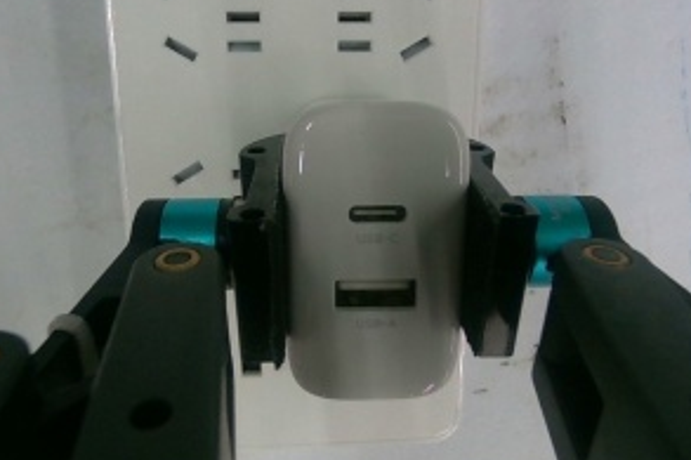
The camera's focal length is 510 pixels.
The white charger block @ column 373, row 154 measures 1.0 inches across.
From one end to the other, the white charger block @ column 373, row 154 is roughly 1.8 inches.
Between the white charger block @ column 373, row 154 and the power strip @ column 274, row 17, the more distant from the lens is the power strip.
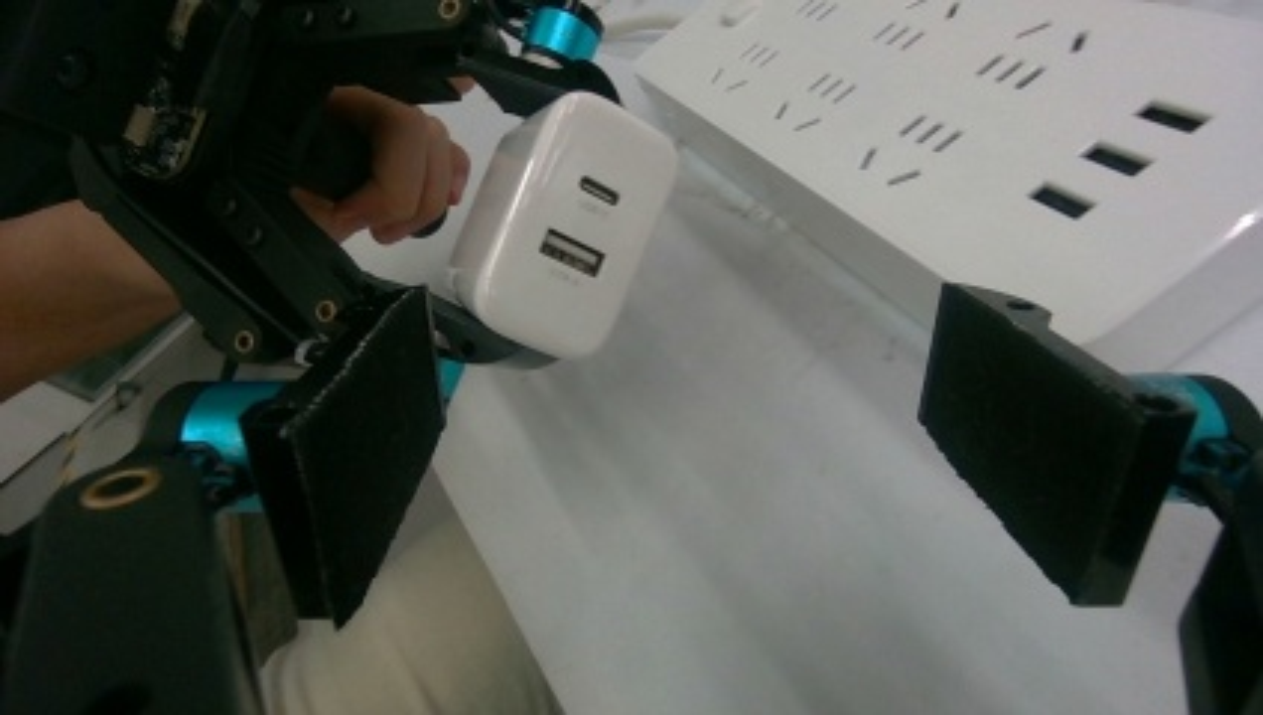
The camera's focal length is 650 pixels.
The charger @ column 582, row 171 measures 1.4 inches across.
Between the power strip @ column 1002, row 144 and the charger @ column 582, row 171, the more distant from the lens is the power strip.
